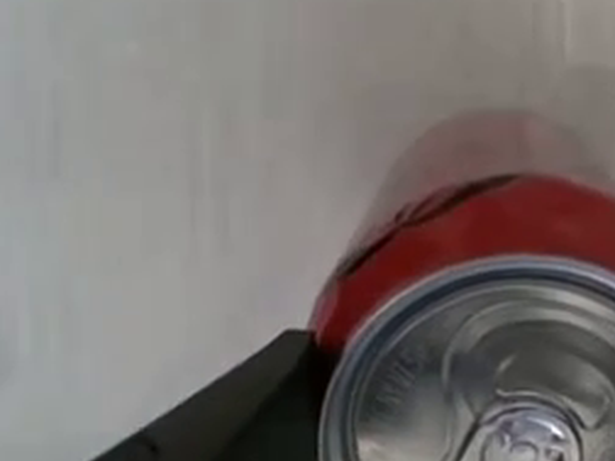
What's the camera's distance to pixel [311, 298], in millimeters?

Around 230 mm.

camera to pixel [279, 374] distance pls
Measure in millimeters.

Around 91 mm.

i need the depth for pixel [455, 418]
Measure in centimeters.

Around 9.6 cm.

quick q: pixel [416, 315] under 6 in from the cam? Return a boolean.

True

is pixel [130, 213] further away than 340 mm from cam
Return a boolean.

False

